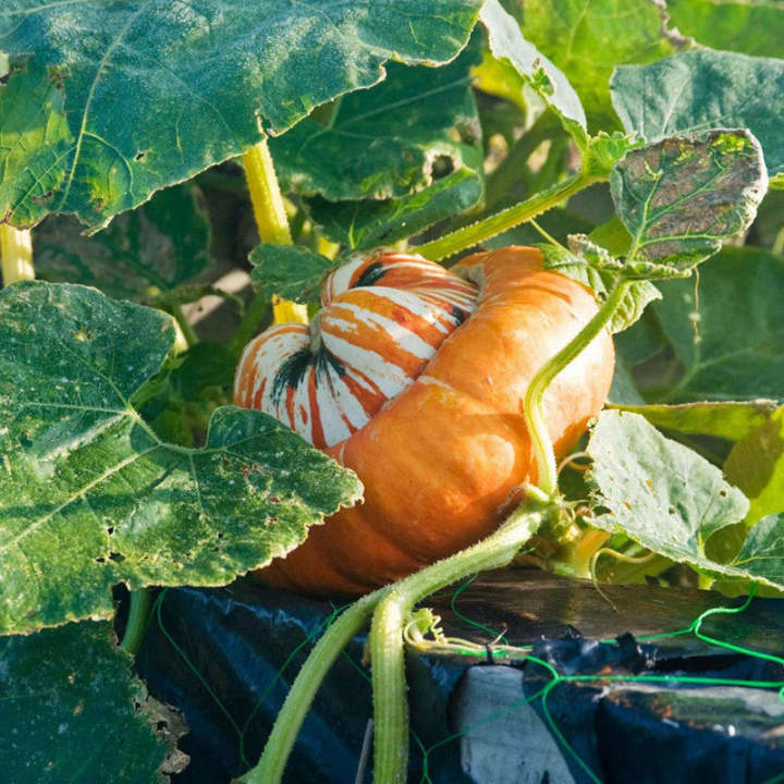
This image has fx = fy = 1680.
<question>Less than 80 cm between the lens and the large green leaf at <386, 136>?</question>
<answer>No</answer>
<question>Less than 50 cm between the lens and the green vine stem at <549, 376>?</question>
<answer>No</answer>
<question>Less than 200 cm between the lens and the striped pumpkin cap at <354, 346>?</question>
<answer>Yes</answer>
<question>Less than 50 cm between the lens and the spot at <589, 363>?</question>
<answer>No</answer>
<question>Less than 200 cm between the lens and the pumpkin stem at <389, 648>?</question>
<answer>Yes</answer>
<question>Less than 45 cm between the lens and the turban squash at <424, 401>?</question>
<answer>No</answer>
